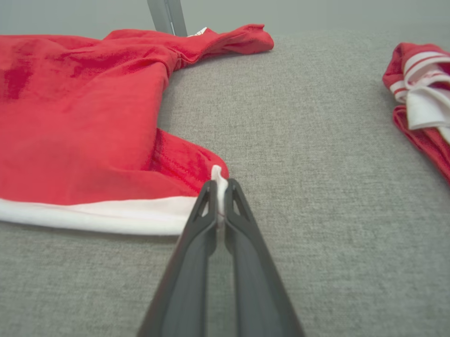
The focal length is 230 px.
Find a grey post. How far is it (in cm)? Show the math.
Position in the image: (168, 16)
Endpoints: (153, 21), (183, 14)
Span in the image = sqrt((183 - 153)^2 + (21 - 14)^2) = 31 px
True span ≈ 7.2 cm
Distance from the camera = focal length * true span / span in the image = 230 * 7.2 / 31 = 53.4 cm
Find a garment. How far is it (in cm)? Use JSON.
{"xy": [53, 141], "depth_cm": 14.5}
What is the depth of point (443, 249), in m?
0.093
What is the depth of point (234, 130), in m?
0.152
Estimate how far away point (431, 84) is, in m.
0.118
